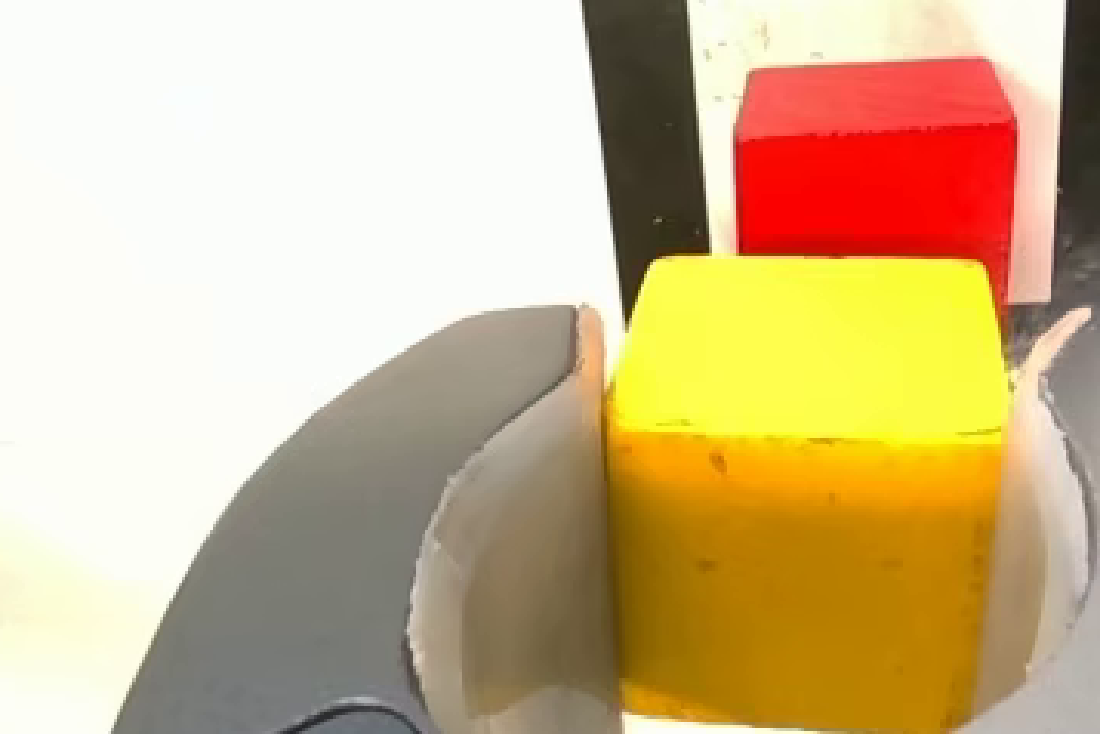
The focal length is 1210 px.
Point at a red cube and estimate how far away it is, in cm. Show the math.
Location: (864, 155)
Edges: (739, 171), (1013, 186)
Size in pixels = √((1013 - 739)² + (186 - 171)²) = 274 px
Physical size ≈ 3.8 cm
Depth = focal length × physical size / size in pixels = 1210 × 3.8 / 274 = 16.8 cm
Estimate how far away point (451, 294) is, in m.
0.239
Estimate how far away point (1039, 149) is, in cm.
20.7
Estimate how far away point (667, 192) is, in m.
0.221
